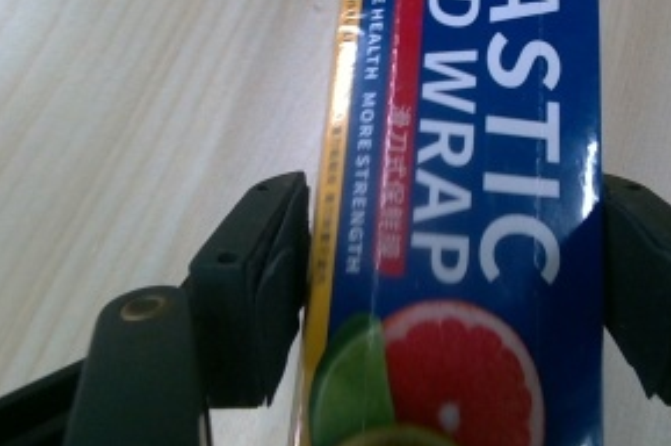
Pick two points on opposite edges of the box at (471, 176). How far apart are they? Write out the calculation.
True size ≈ 4.7 cm
Endpoints: (321, 176), (600, 176)
Size in pixels = 600 - 321 = 279 px
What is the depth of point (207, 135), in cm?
14.1
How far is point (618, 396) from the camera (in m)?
0.130
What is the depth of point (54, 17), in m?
0.146
